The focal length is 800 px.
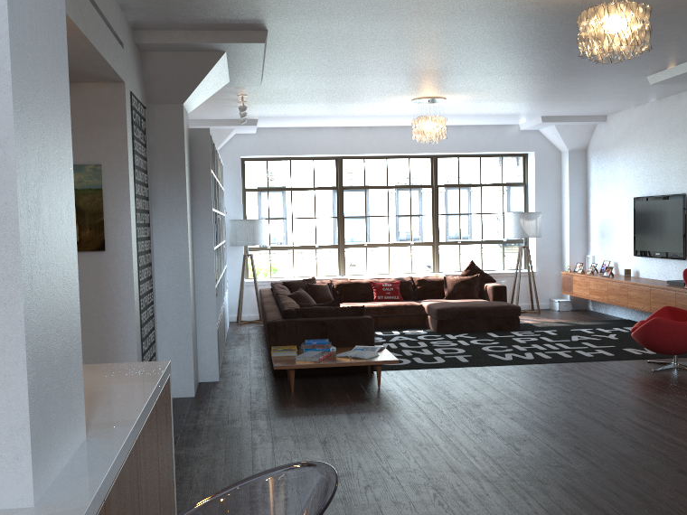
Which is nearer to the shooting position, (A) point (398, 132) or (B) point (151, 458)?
(B) point (151, 458)

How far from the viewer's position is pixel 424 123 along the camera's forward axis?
9832 mm

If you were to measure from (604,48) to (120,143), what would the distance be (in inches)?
128

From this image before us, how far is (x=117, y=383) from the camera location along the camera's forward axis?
3.25 m

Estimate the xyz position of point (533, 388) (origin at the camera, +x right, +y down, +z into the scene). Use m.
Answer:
(1.67, 1.15, 7.00)

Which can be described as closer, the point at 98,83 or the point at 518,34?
the point at 98,83

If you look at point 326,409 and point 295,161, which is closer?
point 326,409

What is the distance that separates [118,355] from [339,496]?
214 centimetres

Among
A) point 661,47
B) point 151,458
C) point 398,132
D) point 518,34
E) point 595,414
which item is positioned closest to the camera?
point 151,458

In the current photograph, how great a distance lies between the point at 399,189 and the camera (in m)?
13.1

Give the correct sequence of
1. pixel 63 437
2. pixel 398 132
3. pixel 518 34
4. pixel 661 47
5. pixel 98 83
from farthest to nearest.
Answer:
pixel 398 132 → pixel 661 47 → pixel 518 34 → pixel 98 83 → pixel 63 437

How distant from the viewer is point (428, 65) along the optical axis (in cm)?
782

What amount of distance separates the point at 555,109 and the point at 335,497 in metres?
8.26

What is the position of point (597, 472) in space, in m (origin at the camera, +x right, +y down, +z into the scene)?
(1.47, 1.25, 4.62)

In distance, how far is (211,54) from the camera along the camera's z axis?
656 centimetres

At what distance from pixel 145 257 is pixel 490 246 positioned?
8.09 meters

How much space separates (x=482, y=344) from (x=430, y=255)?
3.90 m

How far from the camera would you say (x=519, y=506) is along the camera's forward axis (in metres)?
4.12

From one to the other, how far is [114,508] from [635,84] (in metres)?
8.58

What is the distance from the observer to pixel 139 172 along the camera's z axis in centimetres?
612

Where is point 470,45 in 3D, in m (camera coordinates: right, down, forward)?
(1.10, -1.83, 6.98)

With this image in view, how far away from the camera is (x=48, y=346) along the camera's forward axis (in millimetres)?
2002

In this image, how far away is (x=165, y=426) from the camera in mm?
3475
